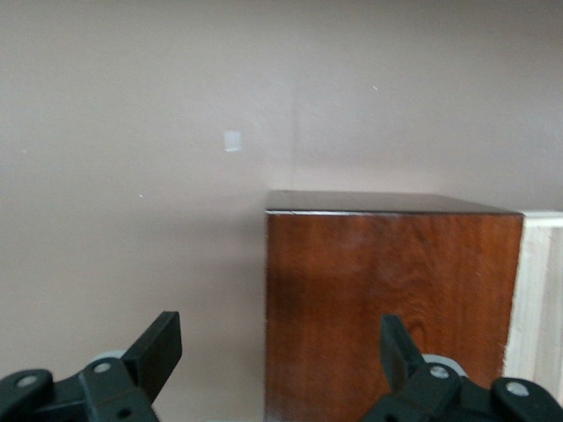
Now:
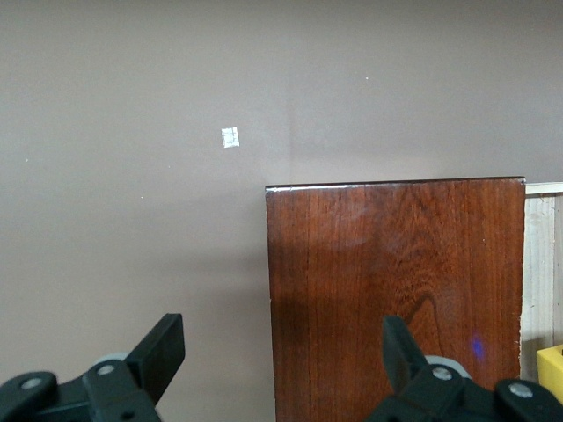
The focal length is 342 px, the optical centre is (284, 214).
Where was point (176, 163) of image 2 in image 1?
[176, 164]
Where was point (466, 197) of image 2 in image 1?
[465, 231]
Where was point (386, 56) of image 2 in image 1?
[397, 67]
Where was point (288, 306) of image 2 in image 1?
[283, 327]
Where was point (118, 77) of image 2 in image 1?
[120, 71]
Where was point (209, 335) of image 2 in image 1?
[203, 333]
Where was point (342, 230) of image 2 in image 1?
[340, 257]
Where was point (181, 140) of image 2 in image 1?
[183, 140]
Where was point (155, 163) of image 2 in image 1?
[155, 162]
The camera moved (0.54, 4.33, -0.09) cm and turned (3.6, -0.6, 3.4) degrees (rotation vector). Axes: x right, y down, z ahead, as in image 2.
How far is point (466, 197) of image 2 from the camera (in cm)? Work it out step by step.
Match in image 1: (465, 231)
Lens distortion: small
Corrected for the turn = (465, 231) rotated by (-3.6, 0.6, -3.4) degrees = (472, 242)
Disparity in y = 242 − 197 = 45 px
Pixels from centre = 242 − 214 = 28 px
Depth = (focal length × move down − pixels from centre × move ahead) ÷ disparity = (342 × 4.33 − 28 × (-0.09)) ÷ 45 = (1480.86 − (-2.52)) ÷ 45 = 1483.38 ÷ 45 = 33.0 cm
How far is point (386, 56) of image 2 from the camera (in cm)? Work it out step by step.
Match in image 1: (397, 67)
Lens distortion: small
Corrected for the turn = (397, 67) rotated by (-3.6, 0.6, -3.4) degrees = (390, 85)
Disparity in y = 85 − 56 = 29 px
Pixels from centre = 85 − 214 = -129 px
Depth = (focal length × move down − pixels from centre × move ahead) ÷ disparity = (342 × 4.33 − (-129) × (-0.09)) ÷ 29 = (1480.86 − 11.61) ÷ 29 = 1469.25 ÷ 29 = 50.7 cm
